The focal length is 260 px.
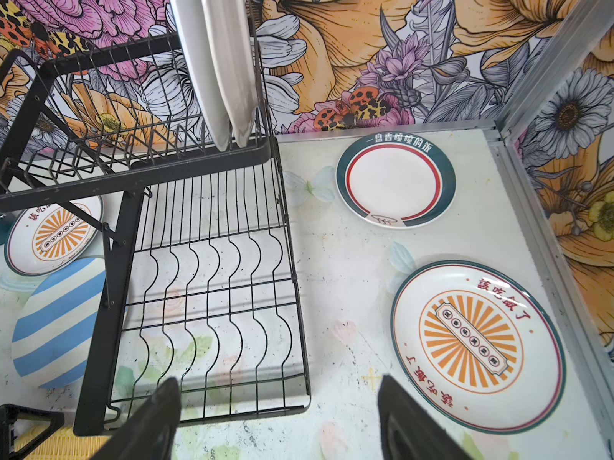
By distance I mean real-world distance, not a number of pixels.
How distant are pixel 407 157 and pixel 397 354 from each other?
12.98 inches

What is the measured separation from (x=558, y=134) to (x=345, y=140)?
0.348 metres

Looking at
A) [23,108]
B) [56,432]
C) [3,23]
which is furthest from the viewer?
[3,23]

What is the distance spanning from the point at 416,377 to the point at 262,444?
8.38 inches

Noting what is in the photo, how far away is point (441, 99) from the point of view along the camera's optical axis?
21.51 inches

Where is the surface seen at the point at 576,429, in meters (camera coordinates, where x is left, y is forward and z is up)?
(-0.313, 0.329, -0.218)

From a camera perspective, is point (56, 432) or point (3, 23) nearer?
point (56, 432)

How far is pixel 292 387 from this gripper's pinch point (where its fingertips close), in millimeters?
292

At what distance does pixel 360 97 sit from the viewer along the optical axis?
53.4 cm

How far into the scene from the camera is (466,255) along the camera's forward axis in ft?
1.413

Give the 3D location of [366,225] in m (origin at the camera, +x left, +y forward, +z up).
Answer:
(-0.098, 0.459, 0.005)

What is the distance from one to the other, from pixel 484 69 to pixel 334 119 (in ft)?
0.855

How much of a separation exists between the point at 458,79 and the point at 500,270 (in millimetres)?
326

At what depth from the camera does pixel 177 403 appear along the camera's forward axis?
8.1 centimetres

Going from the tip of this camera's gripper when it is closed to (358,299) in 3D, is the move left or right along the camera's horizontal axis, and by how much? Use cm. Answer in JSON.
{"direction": "right", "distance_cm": 8.8}

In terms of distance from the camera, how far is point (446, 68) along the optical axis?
0.498m

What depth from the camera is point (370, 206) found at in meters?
0.467

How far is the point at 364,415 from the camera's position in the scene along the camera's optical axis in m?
0.332

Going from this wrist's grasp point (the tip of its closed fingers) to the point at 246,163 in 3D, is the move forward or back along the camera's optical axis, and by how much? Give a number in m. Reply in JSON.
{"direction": "forward", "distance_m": 0.132}

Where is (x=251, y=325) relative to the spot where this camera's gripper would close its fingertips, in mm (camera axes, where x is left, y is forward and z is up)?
(75, 289, -82)

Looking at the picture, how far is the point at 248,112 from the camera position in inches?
8.08

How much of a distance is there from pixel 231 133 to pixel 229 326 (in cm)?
28.1

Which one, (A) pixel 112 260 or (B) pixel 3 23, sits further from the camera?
(B) pixel 3 23

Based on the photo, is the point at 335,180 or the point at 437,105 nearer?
the point at 335,180

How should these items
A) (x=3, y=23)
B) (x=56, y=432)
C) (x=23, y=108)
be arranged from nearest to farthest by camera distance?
(x=23, y=108) < (x=56, y=432) < (x=3, y=23)

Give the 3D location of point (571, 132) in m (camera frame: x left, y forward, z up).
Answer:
(-0.416, 0.473, 0.145)

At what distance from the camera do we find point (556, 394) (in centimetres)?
32.6
